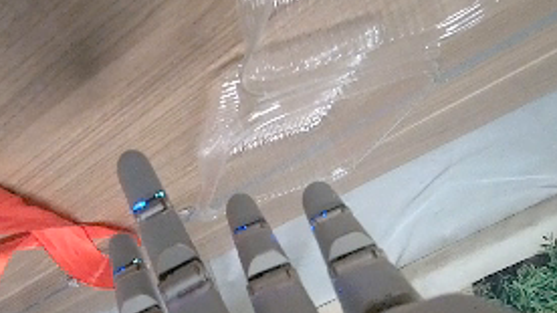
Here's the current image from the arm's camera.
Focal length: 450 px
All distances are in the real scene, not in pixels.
The vector from point (87, 134) to point (45, 112) has a length of 3.5 cm.
A string stretched from point (101, 303) to point (120, 55) would measure 58.8 cm.
From where the picture was taken, point (87, 134) is about 23.7 cm away.
Behind point (275, 9), at a greater camera distance, sits point (101, 303), by 45.4 cm.
